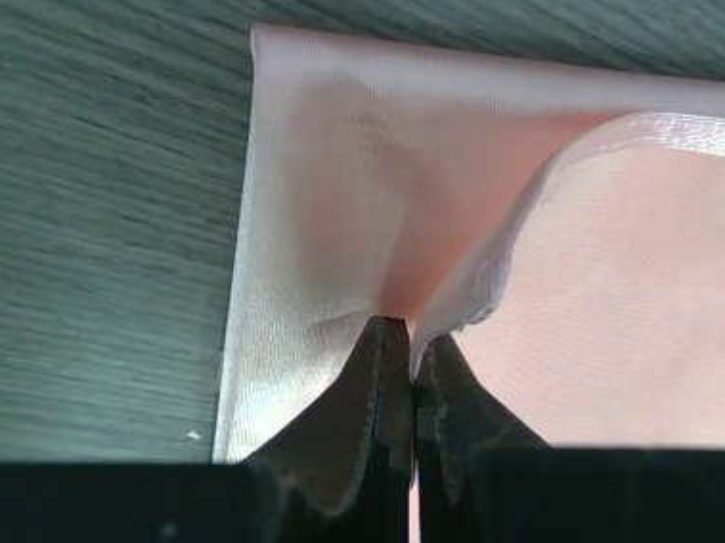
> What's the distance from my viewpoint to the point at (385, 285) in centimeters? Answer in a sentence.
From where the picture was taken, the point at (385, 285) is about 15.6 cm away.
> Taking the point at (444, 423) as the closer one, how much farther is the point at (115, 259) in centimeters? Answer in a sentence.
Depth-wise, the point at (115, 259) exceeds the point at (444, 423) by 4.9 cm.
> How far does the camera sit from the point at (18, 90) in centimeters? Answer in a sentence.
From where the picture was taken, the point at (18, 90) is about 12.0 cm away.
